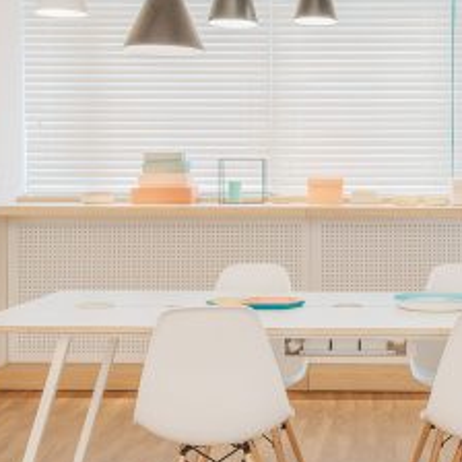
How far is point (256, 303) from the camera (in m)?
3.482
